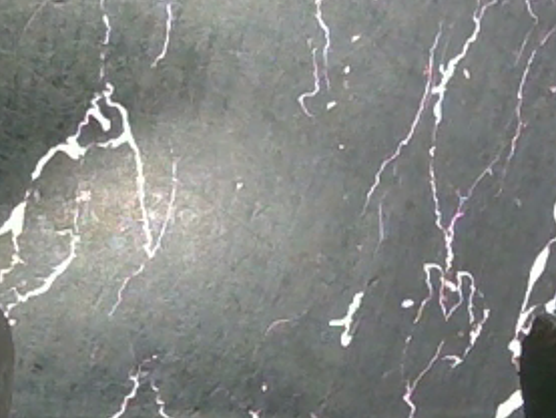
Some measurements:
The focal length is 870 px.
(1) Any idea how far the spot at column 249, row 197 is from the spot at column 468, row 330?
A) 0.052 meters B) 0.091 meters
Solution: B)
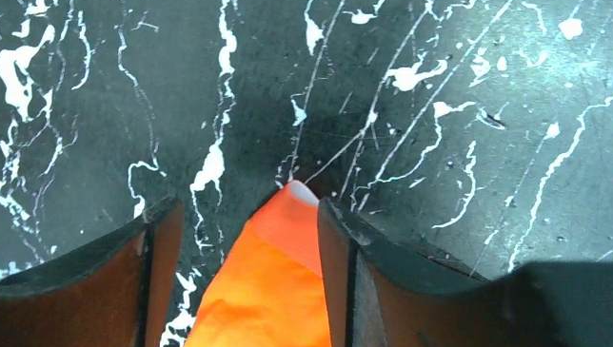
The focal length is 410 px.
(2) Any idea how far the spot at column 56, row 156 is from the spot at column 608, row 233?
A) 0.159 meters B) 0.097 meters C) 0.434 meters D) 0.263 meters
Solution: D)
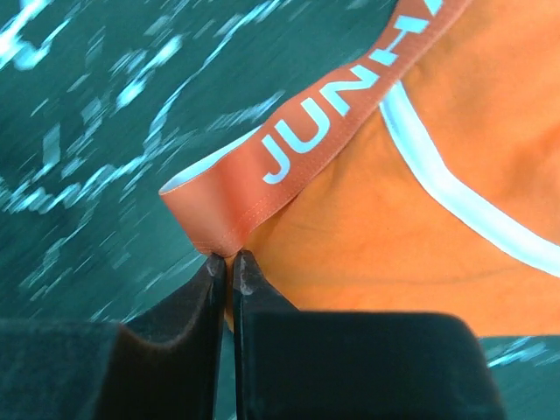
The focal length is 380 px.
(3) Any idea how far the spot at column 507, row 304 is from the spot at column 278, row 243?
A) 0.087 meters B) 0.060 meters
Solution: A)
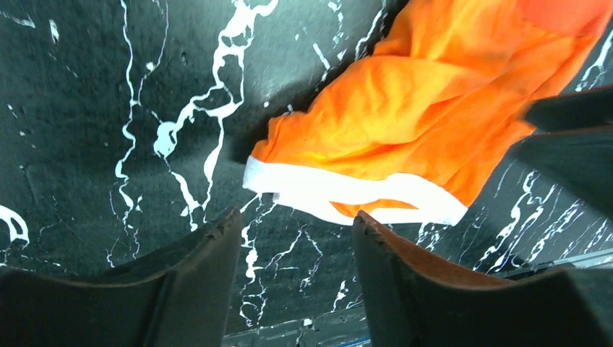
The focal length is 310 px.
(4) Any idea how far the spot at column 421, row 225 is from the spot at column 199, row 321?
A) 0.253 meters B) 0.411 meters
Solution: A)
